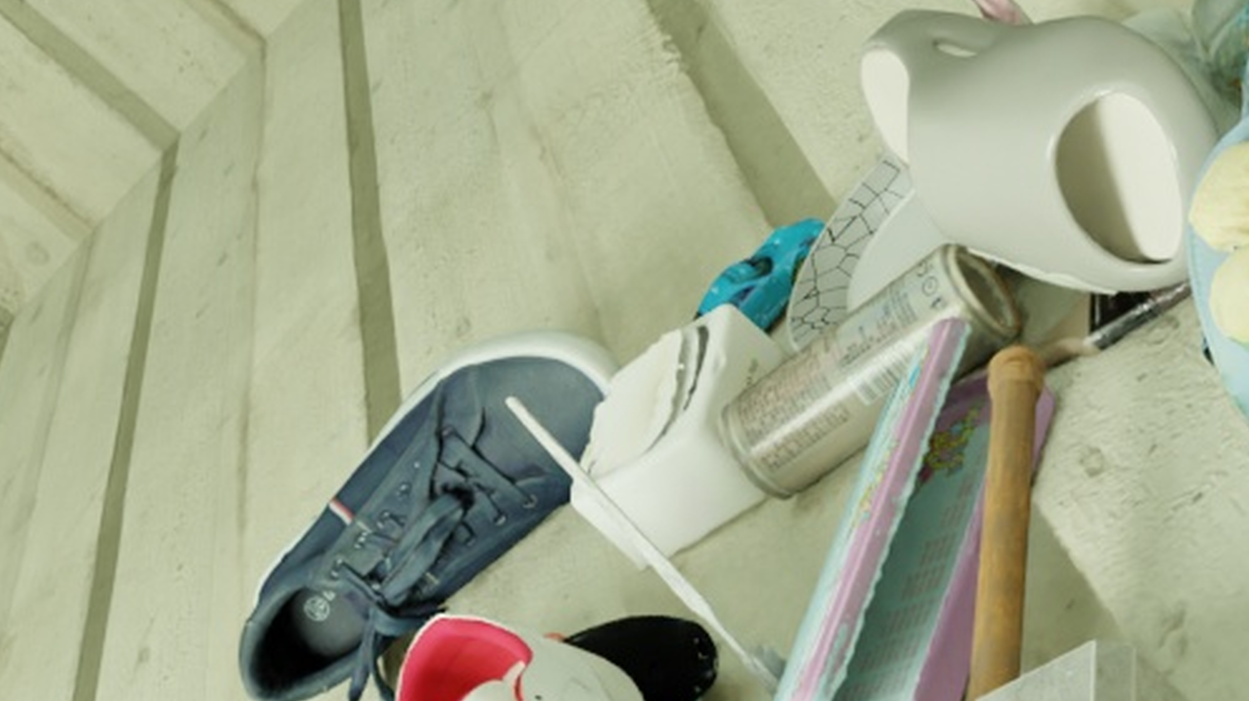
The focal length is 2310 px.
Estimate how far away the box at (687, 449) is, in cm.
113.1
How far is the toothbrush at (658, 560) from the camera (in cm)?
89.1
